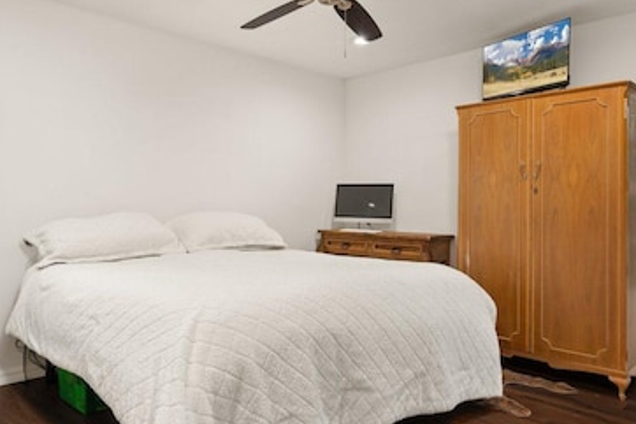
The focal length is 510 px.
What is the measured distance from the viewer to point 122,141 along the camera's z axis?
3.49 m

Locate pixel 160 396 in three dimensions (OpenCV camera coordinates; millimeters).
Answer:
(-479, 558, 1510)

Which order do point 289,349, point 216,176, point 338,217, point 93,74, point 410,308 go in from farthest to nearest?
point 338,217 > point 216,176 > point 93,74 > point 410,308 > point 289,349

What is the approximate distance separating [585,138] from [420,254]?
136 cm

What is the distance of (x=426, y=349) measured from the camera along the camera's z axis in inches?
95.1

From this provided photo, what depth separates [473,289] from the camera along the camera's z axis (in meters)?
2.84

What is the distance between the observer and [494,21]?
12.1 feet

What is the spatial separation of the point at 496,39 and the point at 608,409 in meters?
2.63

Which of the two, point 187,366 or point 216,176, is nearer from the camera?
point 187,366

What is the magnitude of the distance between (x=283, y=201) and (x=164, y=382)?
3.20 m

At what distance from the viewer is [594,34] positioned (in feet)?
12.3

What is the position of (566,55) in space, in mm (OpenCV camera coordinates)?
(1605, -1021, 3474)

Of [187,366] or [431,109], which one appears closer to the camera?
[187,366]

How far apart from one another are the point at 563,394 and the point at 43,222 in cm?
335

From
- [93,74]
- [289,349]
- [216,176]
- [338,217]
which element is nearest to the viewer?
[289,349]

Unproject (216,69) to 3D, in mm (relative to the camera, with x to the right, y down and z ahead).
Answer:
(-836, -1161, 4099)

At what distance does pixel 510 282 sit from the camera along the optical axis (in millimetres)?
3609

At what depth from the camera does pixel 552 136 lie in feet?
11.3

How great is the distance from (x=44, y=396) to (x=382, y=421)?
6.38 ft

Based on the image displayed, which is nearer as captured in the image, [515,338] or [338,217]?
[515,338]

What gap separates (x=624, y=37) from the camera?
362cm

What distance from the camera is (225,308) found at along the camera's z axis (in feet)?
5.69

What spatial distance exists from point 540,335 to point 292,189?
235 cm
